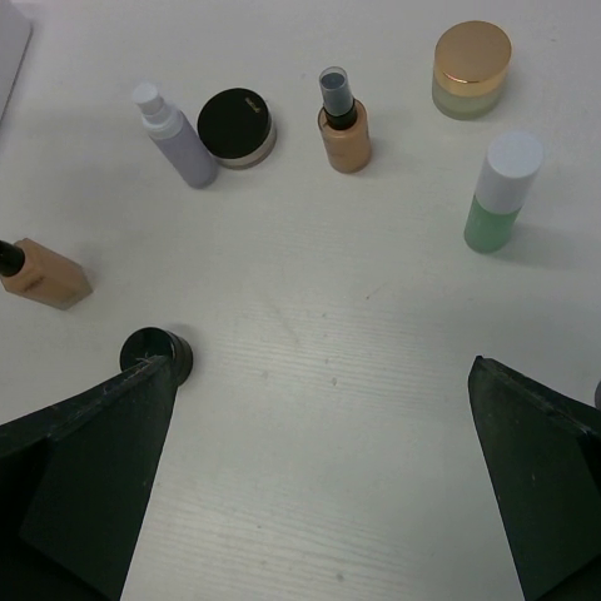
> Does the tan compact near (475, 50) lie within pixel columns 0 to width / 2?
no
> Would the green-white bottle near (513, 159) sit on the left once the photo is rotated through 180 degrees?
yes
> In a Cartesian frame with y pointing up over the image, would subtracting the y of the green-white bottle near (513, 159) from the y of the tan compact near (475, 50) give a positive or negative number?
positive
